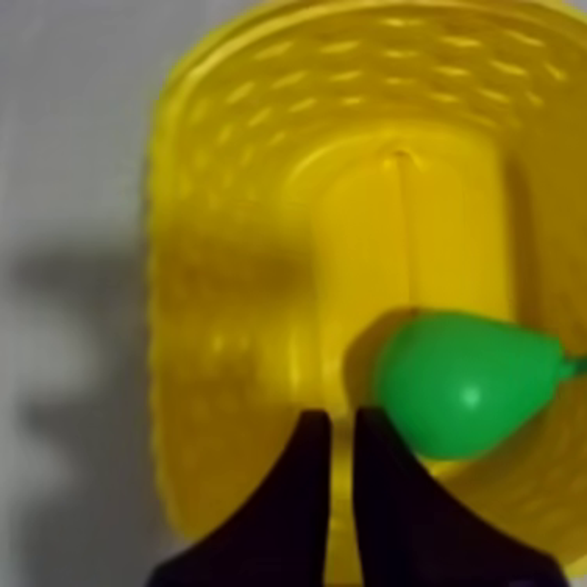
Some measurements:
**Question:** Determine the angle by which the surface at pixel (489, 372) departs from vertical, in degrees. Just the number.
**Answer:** 75

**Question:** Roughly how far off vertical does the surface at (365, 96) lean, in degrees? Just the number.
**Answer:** 9

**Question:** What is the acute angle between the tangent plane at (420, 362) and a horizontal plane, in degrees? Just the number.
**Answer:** 13

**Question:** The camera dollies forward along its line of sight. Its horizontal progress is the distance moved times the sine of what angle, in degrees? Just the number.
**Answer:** 11

